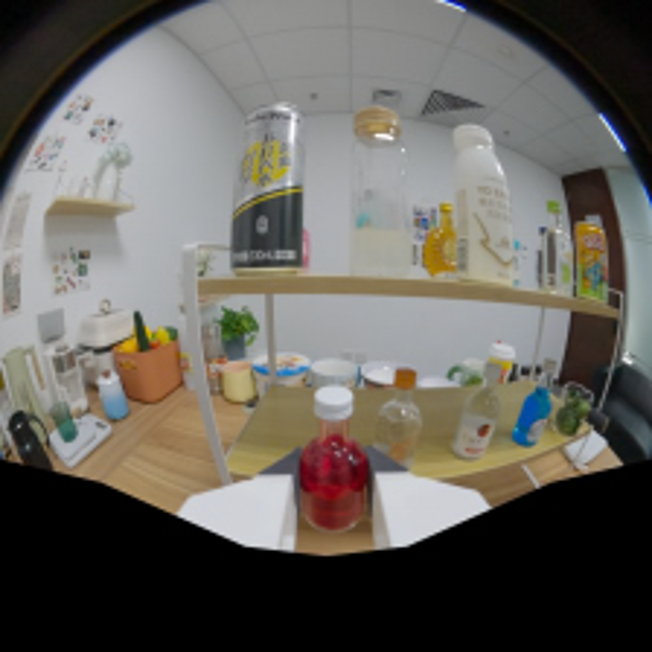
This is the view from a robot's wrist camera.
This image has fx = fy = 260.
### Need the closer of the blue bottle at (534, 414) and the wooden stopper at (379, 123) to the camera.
Between the blue bottle at (534, 414) and the wooden stopper at (379, 123), the one that comes first in depth is the wooden stopper.

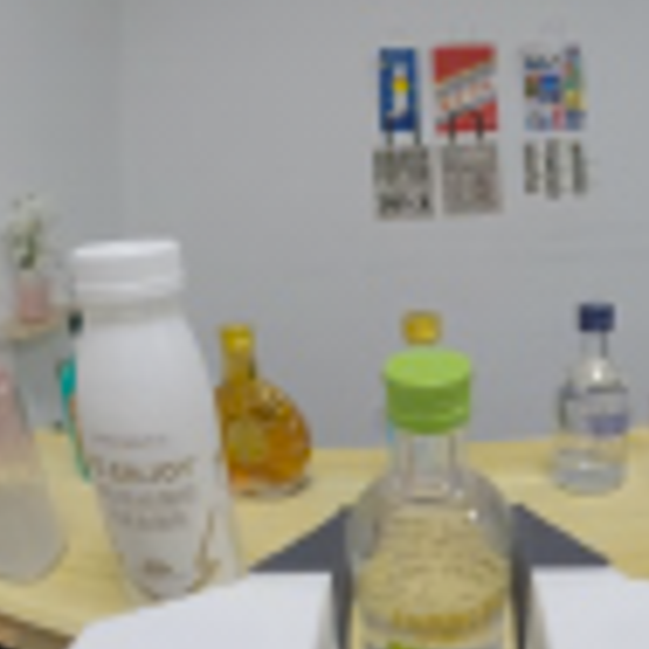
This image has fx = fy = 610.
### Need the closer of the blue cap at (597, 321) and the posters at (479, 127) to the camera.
Between the blue cap at (597, 321) and the posters at (479, 127), the one that comes first in depth is the blue cap.

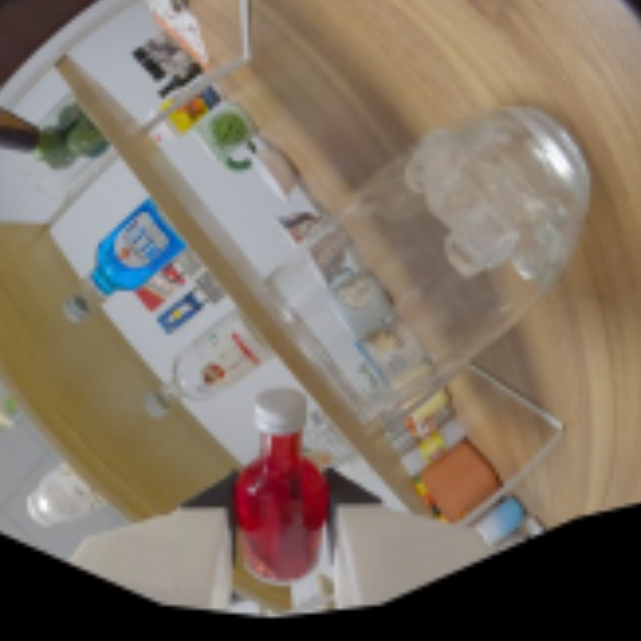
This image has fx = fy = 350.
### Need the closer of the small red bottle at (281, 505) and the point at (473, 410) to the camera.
Between the small red bottle at (281, 505) and the point at (473, 410), the one that comes first in depth is the small red bottle at (281, 505).

